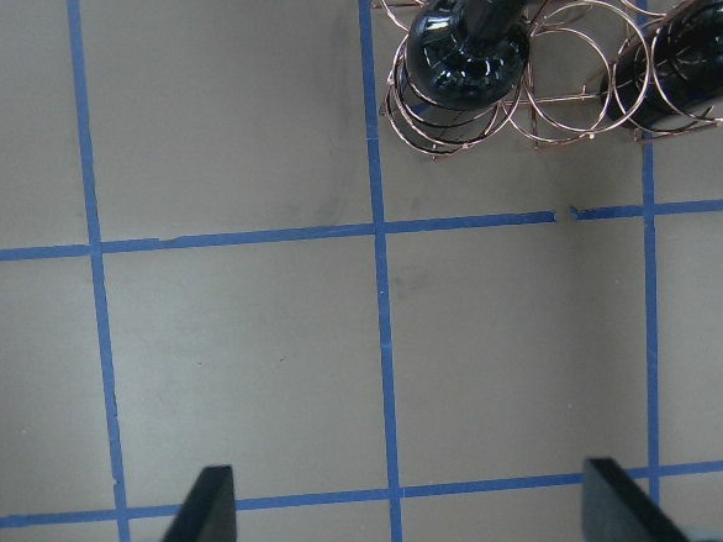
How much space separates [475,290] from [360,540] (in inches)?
9.92

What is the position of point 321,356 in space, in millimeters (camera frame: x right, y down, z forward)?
(-36, 76, 509)

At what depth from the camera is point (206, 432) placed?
20.24 inches

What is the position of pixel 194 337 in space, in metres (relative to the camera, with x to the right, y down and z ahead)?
(-0.147, 0.059, 0.505)

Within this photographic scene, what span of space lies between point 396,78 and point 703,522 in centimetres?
49.4

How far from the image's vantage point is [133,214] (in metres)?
0.493

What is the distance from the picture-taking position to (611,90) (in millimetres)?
438

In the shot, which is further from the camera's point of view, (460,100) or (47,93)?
(47,93)

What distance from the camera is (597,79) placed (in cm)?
48.7

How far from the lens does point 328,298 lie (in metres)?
0.504

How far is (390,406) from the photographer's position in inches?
20.28

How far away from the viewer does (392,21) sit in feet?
1.578

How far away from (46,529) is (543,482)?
1.491 ft

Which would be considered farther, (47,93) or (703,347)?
(703,347)

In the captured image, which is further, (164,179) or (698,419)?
(698,419)

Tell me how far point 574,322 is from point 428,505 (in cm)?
21.3

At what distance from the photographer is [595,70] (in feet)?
1.600

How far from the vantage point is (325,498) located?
523mm

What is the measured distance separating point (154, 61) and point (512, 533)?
527 mm

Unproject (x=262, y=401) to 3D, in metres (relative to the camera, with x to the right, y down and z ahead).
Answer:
(-0.089, 0.117, 0.512)

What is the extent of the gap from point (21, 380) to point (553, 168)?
1.653 ft

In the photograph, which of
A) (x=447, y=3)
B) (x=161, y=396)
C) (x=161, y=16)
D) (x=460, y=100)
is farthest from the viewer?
(x=161, y=396)

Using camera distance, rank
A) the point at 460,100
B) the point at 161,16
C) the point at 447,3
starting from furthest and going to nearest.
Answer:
the point at 161,16 > the point at 460,100 > the point at 447,3
